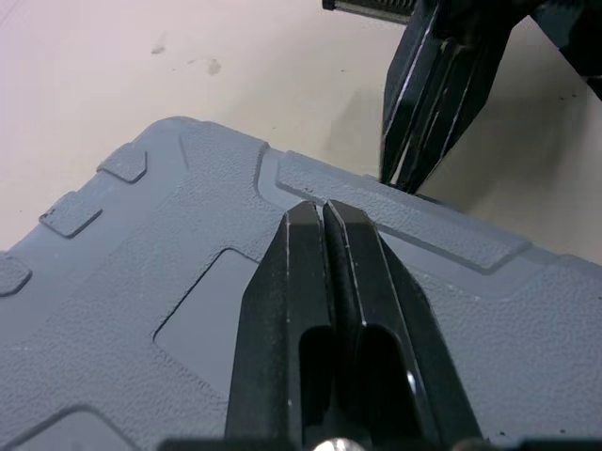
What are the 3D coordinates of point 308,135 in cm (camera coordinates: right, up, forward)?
(0.4, 4.9, 20.3)

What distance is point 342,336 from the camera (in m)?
0.062

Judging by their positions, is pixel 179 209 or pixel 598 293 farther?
pixel 179 209

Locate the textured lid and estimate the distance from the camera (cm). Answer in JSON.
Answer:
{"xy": [142, 311], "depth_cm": 9.2}

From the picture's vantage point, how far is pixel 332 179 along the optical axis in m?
0.117

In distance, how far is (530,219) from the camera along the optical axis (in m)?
0.152

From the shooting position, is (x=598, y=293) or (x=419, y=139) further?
(x=419, y=139)

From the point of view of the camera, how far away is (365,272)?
65 millimetres

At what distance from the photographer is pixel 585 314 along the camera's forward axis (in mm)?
82

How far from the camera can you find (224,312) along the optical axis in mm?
91

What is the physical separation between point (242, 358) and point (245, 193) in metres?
0.066

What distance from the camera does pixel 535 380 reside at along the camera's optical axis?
3.02 inches

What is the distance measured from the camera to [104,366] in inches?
3.33

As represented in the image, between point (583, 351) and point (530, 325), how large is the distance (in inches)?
0.42

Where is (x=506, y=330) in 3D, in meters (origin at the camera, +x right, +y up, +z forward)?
(0.046, -0.024, 0.082)

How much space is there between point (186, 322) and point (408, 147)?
0.089m

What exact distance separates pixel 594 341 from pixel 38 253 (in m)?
0.148

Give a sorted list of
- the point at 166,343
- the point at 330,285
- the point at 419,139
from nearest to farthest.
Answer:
the point at 330,285 → the point at 166,343 → the point at 419,139
